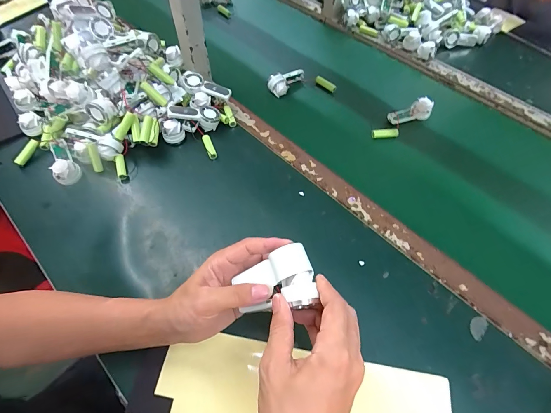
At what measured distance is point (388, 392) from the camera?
36.2cm

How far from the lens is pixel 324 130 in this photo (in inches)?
26.98

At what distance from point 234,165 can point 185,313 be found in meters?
0.315

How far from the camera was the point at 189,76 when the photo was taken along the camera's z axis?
2.014 ft

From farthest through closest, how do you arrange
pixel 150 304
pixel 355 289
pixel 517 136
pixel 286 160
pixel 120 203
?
pixel 517 136, pixel 286 160, pixel 120 203, pixel 355 289, pixel 150 304

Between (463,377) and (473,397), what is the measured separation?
0.87 inches

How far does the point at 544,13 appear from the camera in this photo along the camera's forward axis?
2.862 ft

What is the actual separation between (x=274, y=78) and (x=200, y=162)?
0.826 ft

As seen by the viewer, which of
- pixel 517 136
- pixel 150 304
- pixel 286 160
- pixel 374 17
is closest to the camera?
pixel 150 304

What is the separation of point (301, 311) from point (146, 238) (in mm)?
281

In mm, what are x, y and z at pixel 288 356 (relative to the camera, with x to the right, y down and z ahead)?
(11, 125, 251)

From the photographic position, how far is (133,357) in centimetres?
37.9

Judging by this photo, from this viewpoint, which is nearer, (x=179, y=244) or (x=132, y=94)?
(x=179, y=244)

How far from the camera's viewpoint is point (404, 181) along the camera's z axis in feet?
2.004

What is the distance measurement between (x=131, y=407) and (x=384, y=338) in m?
0.321

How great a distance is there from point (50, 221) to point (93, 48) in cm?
29.6

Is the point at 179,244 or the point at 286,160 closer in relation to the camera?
the point at 179,244

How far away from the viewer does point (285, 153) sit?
57.0 cm

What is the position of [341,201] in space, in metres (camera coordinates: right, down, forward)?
(0.112, -0.008, 0.514)

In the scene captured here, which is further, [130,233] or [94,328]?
[130,233]

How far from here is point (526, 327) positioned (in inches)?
16.05

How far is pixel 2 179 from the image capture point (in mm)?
544

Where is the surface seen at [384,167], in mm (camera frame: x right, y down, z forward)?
(229, -82, 634)
